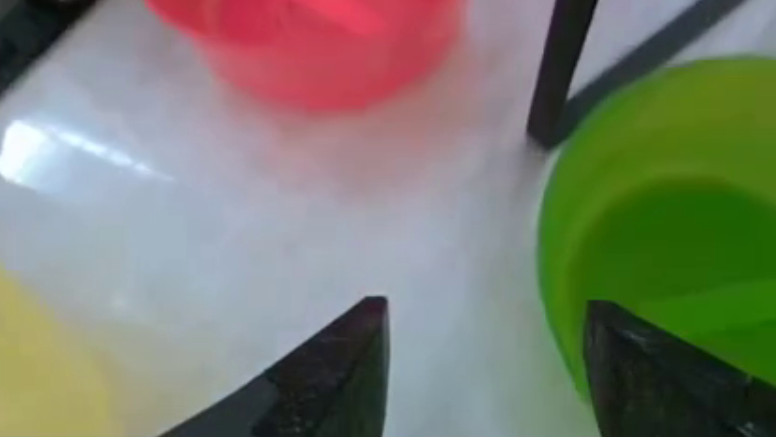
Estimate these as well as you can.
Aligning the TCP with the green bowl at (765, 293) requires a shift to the right.
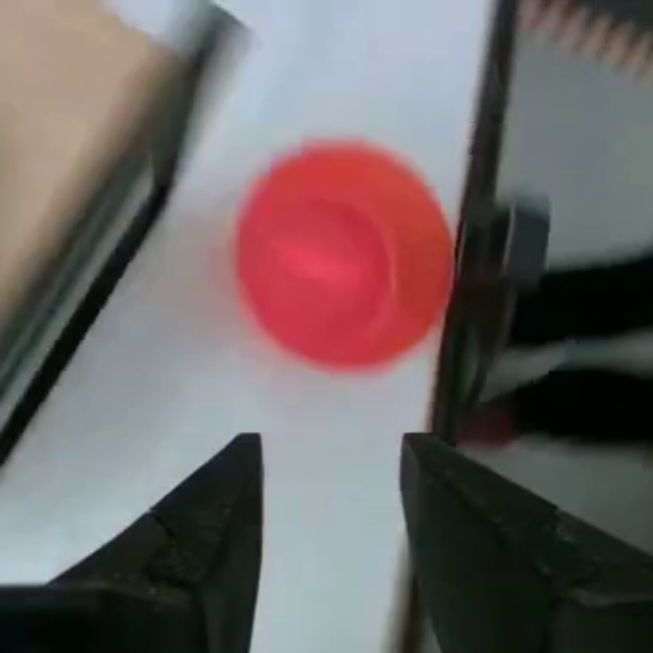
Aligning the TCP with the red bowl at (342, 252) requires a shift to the right.
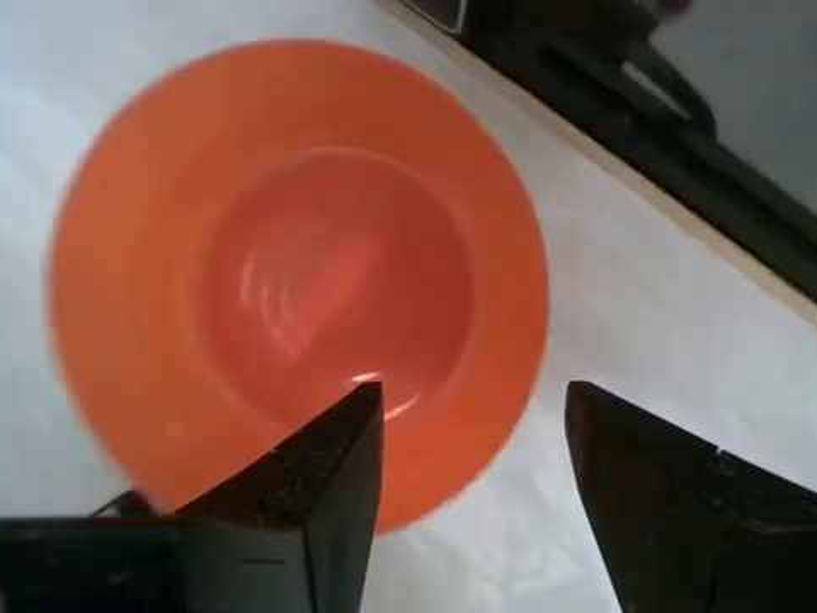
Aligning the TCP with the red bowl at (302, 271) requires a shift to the left.
